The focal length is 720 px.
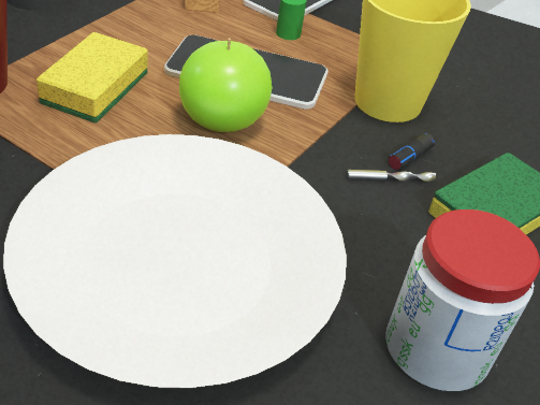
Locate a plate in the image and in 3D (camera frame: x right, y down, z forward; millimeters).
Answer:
[174, 261], at (-69, 43, 521)

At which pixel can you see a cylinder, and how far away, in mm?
[291, 15], 753 mm

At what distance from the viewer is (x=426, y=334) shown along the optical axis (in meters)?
0.45

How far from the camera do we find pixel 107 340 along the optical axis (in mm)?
457

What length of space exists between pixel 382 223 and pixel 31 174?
0.945 feet

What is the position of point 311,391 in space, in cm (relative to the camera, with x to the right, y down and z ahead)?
(2.6, 12.0, 46.5)

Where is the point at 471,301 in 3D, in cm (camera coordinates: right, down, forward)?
(11.3, 5.6, 41.9)

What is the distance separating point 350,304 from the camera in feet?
1.71

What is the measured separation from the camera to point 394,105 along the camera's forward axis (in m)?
0.67

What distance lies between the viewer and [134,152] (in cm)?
58.1

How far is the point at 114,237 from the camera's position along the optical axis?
1.741 feet

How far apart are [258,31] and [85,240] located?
35.4cm

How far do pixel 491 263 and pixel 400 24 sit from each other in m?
0.26

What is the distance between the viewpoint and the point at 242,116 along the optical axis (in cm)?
60.8

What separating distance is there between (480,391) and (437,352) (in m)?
0.06

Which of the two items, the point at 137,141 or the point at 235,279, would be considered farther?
the point at 137,141

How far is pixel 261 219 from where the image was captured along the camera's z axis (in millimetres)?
560
